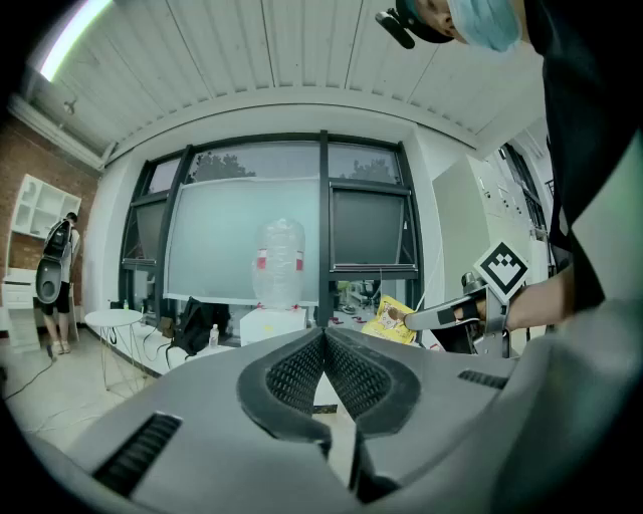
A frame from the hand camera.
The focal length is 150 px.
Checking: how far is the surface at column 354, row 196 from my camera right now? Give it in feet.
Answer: 4.8
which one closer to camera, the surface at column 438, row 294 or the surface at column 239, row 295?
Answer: surface at column 438, row 294
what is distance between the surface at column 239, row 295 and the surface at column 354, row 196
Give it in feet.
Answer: 4.9
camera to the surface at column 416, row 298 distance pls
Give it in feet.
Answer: 4.5
